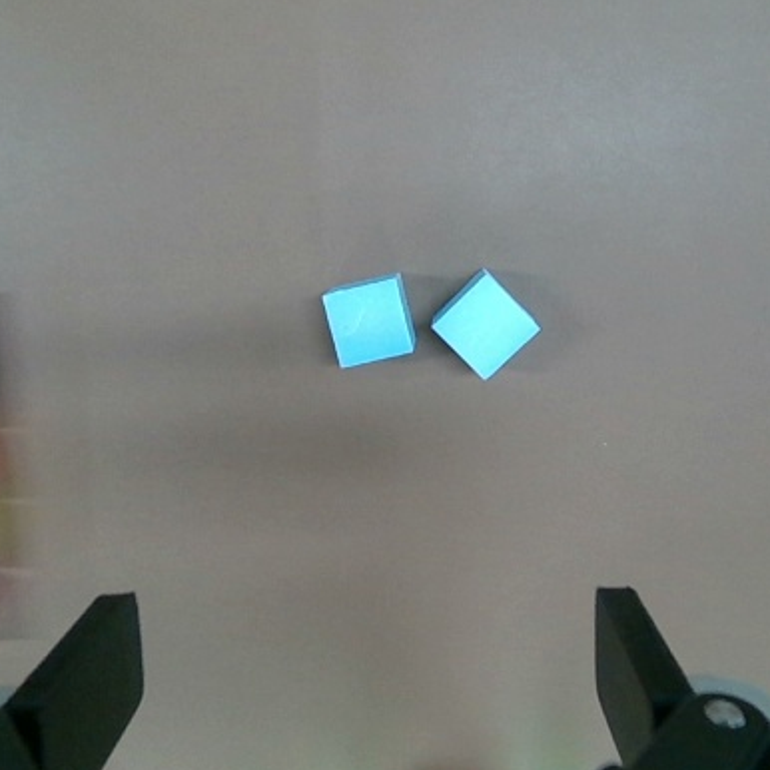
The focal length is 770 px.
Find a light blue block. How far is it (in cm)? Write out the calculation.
Position in the image: (483, 324)
Edge pixels: (455, 296), (513, 354)
Span in the image = √((513 - 455)² + (354 - 296)²) = 82 px
True span ≈ 6.4 cm
Depth = focal length · true span / span in the image = 770 · 6.4 / 82 = 60.1 cm
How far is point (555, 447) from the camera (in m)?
0.67
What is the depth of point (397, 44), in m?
0.62
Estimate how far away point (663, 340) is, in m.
0.65
